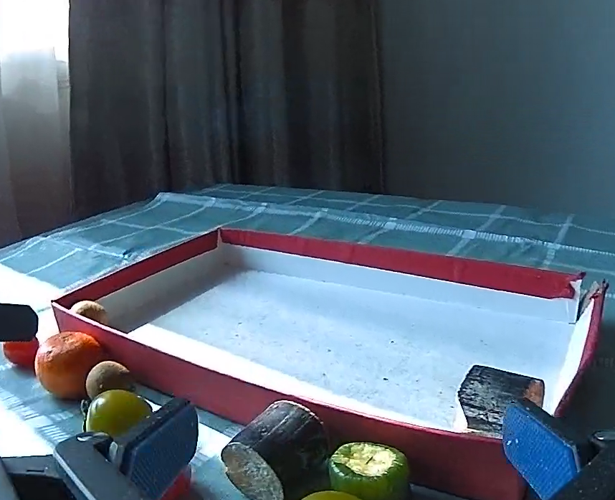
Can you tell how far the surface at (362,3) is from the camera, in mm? 1356 millimetres from the camera.
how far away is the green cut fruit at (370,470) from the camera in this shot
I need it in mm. The green cut fruit at (370,470) sits about 184 millimetres away.
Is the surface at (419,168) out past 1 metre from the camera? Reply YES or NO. YES.
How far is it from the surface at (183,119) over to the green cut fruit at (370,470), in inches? Just about 37.8 inches.
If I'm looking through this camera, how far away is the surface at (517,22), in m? Looks like 1.103 metres.
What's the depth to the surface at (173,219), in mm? Depth: 673 millimetres.
